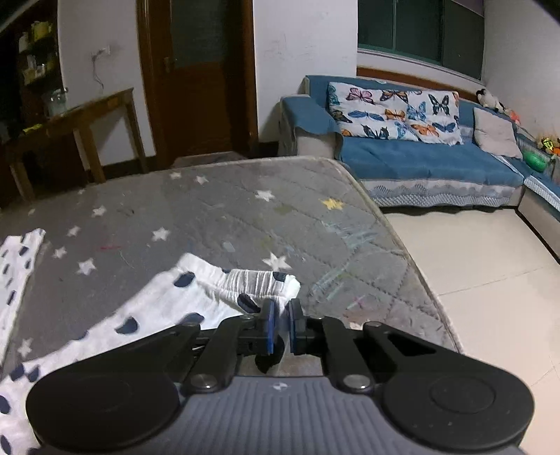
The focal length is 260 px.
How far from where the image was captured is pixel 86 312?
0.181 metres

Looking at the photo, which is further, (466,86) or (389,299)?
(466,86)

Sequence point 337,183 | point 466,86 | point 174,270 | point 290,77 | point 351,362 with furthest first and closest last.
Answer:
point 466,86 → point 290,77 → point 337,183 → point 174,270 → point 351,362

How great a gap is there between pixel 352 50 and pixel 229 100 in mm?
1082

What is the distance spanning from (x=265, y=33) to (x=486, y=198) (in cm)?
196.2

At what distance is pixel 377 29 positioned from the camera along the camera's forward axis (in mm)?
1844

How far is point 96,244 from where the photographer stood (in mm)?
254

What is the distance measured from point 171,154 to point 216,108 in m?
0.569

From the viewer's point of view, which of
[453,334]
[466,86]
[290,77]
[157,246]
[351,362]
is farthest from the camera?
[466,86]

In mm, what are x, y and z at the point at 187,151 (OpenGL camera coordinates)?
(-822, 819, -2128)

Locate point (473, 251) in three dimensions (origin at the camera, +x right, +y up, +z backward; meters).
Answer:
(1.110, -0.047, -1.191)

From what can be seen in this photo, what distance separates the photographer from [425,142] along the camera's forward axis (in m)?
1.517

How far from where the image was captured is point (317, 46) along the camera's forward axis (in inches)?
59.16

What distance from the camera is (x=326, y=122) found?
1.141m

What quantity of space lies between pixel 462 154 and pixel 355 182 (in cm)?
169.8

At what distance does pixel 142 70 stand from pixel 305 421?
2.234 metres

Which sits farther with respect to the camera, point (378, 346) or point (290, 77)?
point (290, 77)

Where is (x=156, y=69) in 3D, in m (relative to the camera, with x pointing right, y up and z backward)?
(-0.968, 1.366, -1.540)

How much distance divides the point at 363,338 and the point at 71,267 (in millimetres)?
300

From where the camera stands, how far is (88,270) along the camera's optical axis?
0.726 feet

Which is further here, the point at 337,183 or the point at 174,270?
the point at 337,183

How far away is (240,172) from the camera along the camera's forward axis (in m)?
0.374

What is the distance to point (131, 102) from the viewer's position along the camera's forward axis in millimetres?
1583
